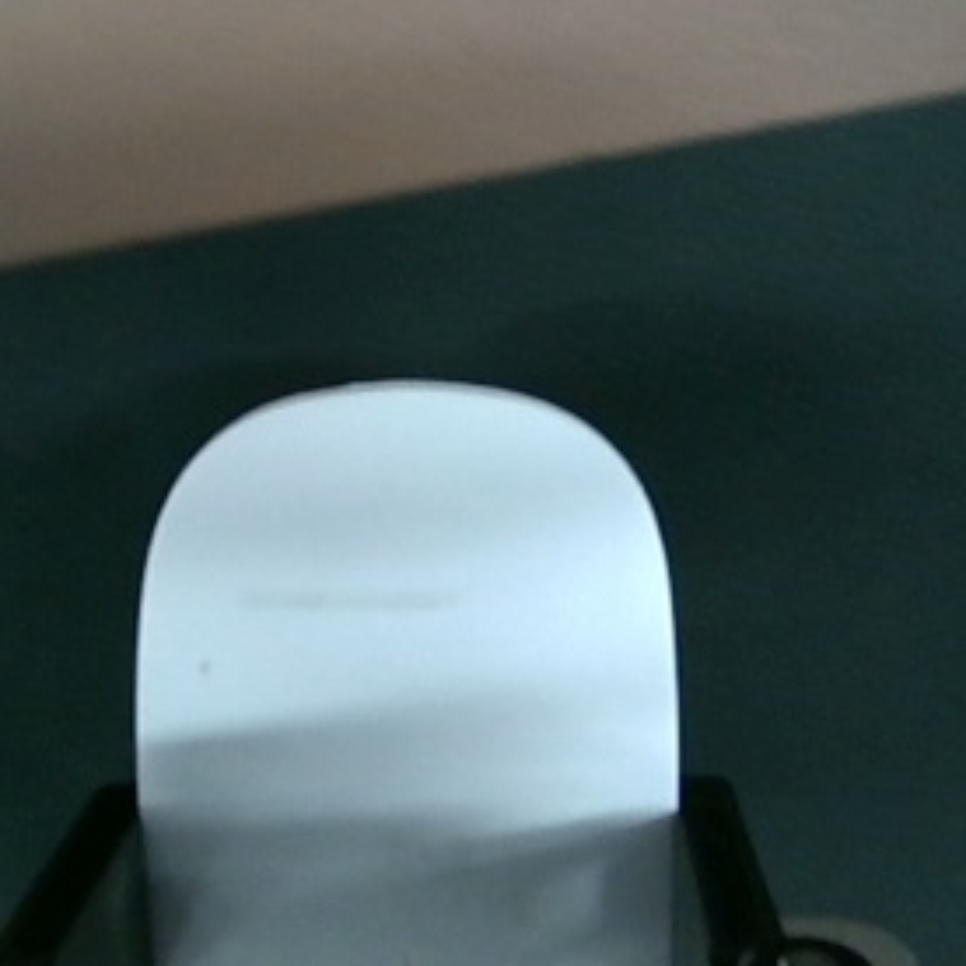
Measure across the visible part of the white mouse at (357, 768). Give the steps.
Physical span ≈ 5.8 cm
Opposite edges: (138, 768), (677, 768)
Apparent span = 677 - 138 = 539 px
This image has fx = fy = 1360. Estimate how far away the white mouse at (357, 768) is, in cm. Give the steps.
Depth = focal length · physical span / apparent span = 1360 · 5.8 / 539 = 14.6 cm
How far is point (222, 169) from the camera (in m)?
0.182
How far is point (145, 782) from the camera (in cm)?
14.6
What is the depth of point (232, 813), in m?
0.146
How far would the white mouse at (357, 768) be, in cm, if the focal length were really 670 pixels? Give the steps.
Depth = focal length · physical span / apparent span = 670 · 5.8 / 539 = 7.2 cm
